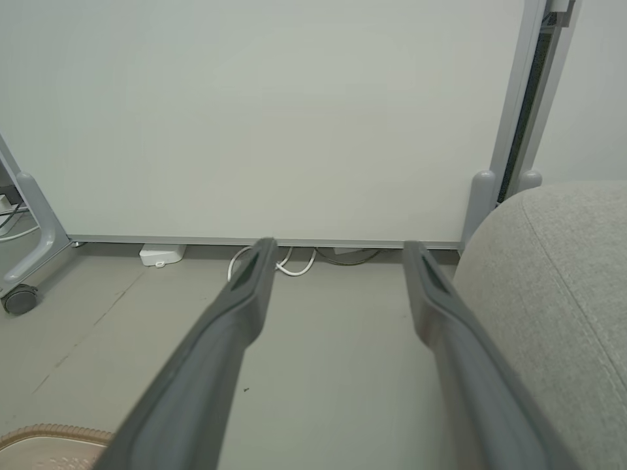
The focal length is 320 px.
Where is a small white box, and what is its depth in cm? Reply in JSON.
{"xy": [162, 254], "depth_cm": 77.7}
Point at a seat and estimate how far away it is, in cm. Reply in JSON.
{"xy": [613, 274], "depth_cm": 20.3}
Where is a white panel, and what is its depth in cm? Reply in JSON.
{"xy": [254, 117], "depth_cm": 56.6}
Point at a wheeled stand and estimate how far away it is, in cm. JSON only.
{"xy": [19, 299], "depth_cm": 65.4}
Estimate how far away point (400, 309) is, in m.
0.647
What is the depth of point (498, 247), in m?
0.299
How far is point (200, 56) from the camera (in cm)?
51.6
